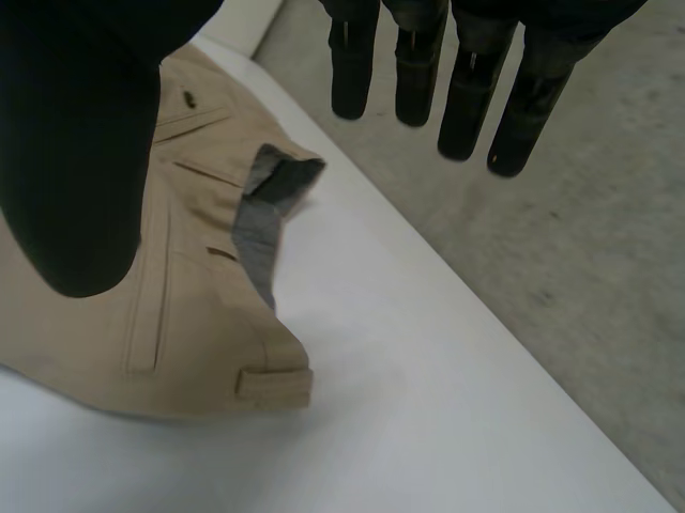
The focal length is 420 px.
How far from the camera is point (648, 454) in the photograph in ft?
1.80

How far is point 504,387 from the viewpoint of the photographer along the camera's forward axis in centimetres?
53.0

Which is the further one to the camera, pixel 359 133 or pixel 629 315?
pixel 359 133

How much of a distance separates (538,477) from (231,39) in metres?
0.92

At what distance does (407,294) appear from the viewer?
1.813 ft

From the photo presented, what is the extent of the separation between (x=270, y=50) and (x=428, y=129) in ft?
1.45

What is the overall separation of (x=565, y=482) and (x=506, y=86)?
1.768 ft

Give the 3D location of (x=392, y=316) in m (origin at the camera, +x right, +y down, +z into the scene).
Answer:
(0.064, 0.076, 0.503)

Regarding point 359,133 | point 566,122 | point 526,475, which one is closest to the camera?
point 526,475

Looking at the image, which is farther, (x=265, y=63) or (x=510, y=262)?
(x=265, y=63)

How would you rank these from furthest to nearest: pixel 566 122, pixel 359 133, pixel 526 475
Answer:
pixel 359 133 → pixel 566 122 → pixel 526 475

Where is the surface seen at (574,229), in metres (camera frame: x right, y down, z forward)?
(0.333, -0.034, 0.593)

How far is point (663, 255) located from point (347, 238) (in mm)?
406

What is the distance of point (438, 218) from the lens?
71.1 centimetres

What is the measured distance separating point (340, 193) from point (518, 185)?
26.9 cm

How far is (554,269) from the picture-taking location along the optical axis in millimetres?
608

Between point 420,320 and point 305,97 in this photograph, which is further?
point 305,97

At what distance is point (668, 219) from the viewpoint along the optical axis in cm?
53.1

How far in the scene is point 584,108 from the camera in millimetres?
581

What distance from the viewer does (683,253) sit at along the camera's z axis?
0.52 m

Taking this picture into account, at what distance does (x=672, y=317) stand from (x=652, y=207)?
0.14 meters

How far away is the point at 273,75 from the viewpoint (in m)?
0.92

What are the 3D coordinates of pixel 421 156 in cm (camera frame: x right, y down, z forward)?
(14.2, -16.7, 72.8)
